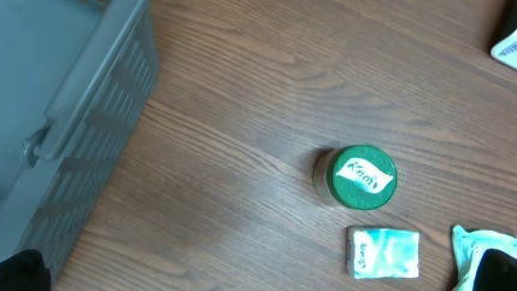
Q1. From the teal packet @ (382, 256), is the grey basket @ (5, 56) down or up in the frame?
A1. Up.

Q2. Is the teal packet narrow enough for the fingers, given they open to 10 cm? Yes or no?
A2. Yes.

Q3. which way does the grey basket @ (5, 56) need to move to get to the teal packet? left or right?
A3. Right.

